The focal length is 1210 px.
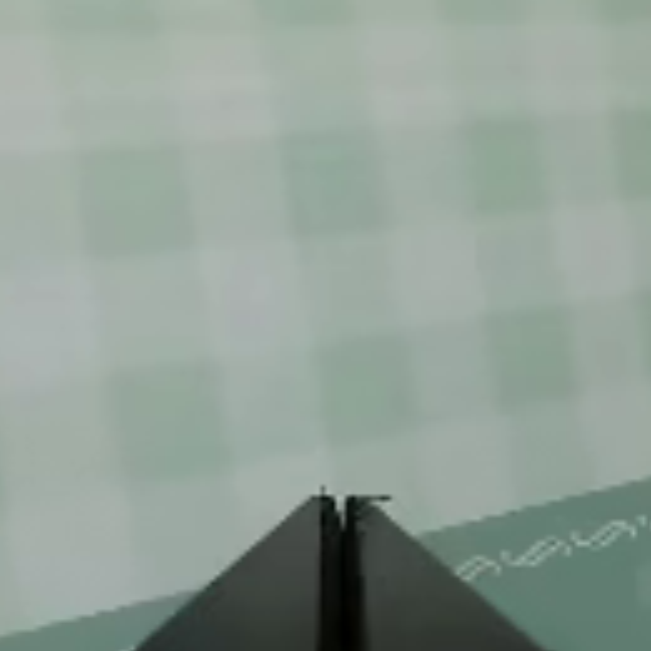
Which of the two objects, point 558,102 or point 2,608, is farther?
point 558,102

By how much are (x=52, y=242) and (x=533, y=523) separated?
0.219 metres

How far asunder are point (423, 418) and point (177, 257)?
4.50 inches

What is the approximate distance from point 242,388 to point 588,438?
15.5cm

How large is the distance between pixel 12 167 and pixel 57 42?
0.156 feet

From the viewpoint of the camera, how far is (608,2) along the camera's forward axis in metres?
0.521

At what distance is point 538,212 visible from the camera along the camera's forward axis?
1.628 ft

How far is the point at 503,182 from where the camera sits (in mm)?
490

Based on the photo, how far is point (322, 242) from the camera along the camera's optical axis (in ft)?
1.487

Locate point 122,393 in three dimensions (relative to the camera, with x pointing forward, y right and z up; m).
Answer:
(0.416, -0.070, -0.023)

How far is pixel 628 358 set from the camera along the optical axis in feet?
1.675

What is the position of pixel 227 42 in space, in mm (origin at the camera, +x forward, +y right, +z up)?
(445, -36, 104)

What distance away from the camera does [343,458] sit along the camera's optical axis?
0.449 metres

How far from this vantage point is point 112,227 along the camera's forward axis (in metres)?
0.420

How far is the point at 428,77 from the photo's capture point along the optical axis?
48.0cm

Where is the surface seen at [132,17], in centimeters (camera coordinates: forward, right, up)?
(43.1, -6.8, 10.9)

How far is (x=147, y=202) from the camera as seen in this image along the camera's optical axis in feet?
1.397

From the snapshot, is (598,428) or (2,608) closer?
(2,608)

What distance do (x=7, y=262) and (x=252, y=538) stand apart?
12.9 cm

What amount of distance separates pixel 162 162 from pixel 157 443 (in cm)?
9.9
